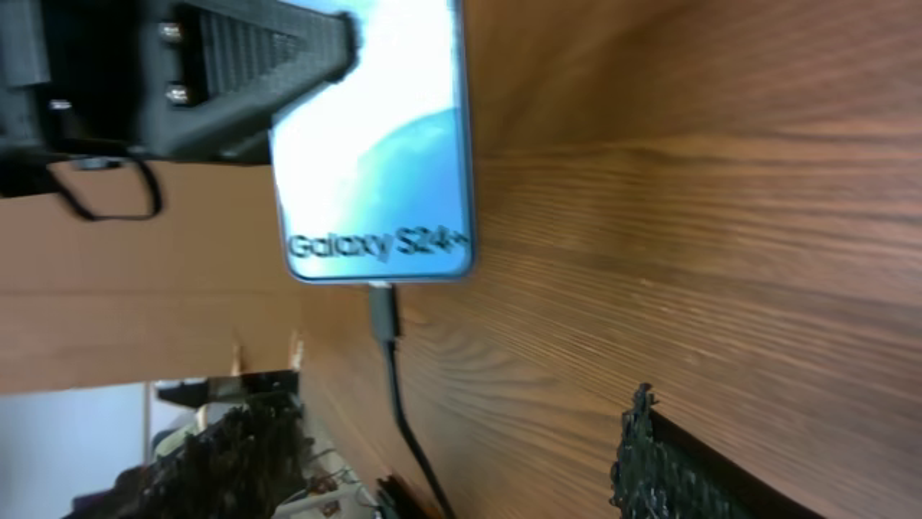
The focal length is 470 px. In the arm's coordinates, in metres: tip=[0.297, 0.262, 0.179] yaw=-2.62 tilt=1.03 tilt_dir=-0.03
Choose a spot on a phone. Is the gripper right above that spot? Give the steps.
Phone: at (372, 137)
Where the gripper would land: (812, 347)
Gap right in the image ≈ -0.070 m
Gap up in the image ≈ 0.079 m
Image right, in the arm's axes = (cos(yaw), sin(yaw)) = (cos(-2.62), sin(-2.62)) = (-0.867, -0.498)
Image up, in the arm's axes = (-sin(yaw), cos(yaw)) = (0.498, -0.867)
Move = gap right × image right + gap up × image up = -0.070 × (-0.867, -0.498) + 0.079 × (0.498, -0.867) = (0.100, -0.034) m
New position = tip + move = (0.297, 0.262) + (0.100, -0.034) = (0.397, 0.228) m
Distance to move = √(0.100² + (-0.034)²) = 0.106 m
Lined up (within 0.02 m)? 0.106 ≥ 0.02, so no
